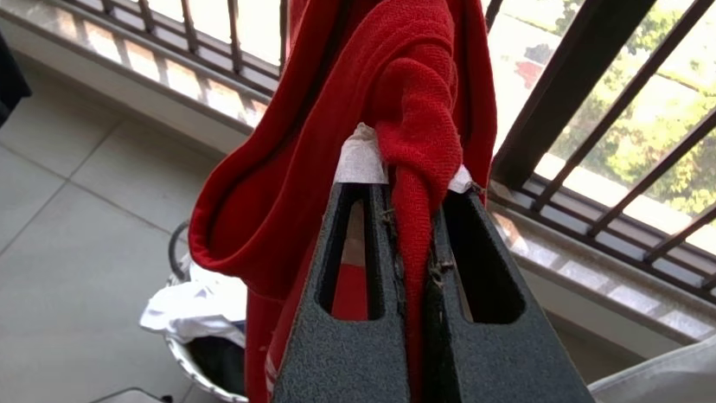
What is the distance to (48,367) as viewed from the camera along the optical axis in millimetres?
1338

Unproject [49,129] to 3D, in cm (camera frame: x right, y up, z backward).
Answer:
(-91.9, 21.5, -164.0)

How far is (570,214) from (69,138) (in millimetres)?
1390

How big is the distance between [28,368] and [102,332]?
17.6 centimetres

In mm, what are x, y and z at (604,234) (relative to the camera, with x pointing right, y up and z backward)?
(547, -73, -1261)

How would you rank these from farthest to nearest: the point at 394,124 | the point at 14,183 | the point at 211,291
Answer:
1. the point at 14,183
2. the point at 211,291
3. the point at 394,124

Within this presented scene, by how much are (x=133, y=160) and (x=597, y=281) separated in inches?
50.10

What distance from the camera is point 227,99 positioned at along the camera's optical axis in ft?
4.532

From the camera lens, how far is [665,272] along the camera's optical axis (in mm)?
1258

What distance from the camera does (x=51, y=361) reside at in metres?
1.347

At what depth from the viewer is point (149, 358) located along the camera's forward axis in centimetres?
136.7

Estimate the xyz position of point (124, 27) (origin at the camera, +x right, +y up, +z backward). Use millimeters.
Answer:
(-611, 454, -1425)

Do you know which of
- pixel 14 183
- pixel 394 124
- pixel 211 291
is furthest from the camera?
pixel 14 183

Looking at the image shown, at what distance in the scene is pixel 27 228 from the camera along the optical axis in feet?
4.892

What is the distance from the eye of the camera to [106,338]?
4.531 ft

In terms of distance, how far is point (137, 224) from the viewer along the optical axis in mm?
1527

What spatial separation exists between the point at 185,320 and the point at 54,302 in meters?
0.537

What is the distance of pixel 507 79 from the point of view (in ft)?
3.458

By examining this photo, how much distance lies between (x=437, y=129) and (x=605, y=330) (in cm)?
143.7

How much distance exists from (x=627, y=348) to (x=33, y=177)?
1.644 m

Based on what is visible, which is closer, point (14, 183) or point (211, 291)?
point (211, 291)

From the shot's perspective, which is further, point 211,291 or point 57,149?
point 57,149

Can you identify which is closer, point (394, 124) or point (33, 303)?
point (394, 124)
